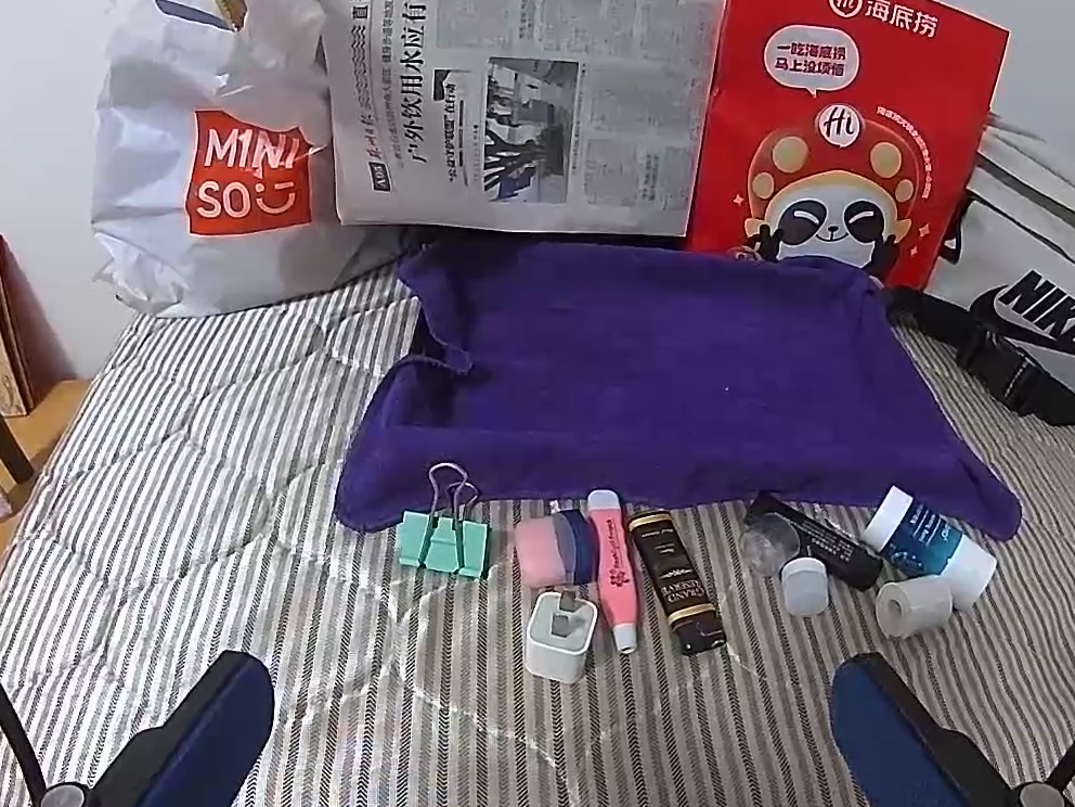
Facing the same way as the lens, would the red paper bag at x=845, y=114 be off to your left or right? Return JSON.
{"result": "right"}
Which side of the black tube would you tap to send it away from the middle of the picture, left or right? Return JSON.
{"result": "left"}
